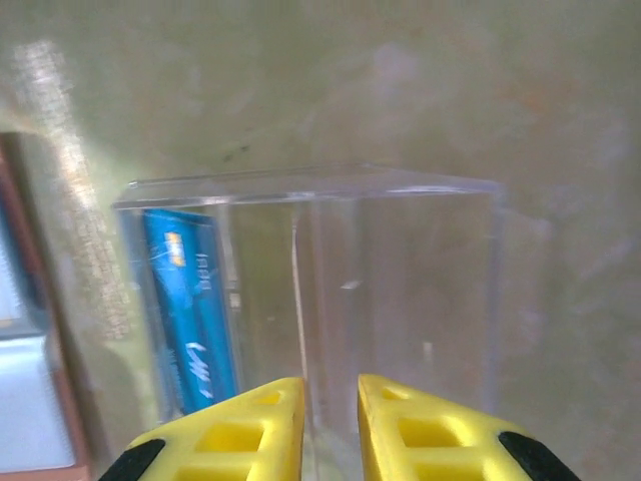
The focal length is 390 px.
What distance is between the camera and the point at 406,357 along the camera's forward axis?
6.68 inches

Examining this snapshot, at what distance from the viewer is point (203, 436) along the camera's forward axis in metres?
0.066

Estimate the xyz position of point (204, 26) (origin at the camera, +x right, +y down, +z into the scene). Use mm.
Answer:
(-42, -76, 137)

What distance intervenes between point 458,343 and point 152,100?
15.7cm

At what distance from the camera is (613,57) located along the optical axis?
140 millimetres

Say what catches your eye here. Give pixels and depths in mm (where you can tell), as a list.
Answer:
- clear plastic box (402, 292)
- blue credit card (190, 311): 130 mm

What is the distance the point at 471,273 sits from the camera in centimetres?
16.0

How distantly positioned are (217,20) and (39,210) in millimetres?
101

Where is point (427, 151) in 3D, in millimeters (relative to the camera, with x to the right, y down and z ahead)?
(39, -34, 148)

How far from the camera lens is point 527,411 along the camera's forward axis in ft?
0.582

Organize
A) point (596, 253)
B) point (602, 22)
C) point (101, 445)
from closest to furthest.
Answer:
point (602, 22) < point (596, 253) < point (101, 445)

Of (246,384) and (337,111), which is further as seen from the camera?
(246,384)

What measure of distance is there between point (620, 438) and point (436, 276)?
0.123 metres

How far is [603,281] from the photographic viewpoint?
16.1 centimetres

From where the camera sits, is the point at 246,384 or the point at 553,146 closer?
the point at 553,146

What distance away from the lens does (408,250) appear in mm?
158

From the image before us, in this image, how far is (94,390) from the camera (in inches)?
6.82

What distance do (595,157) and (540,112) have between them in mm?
29
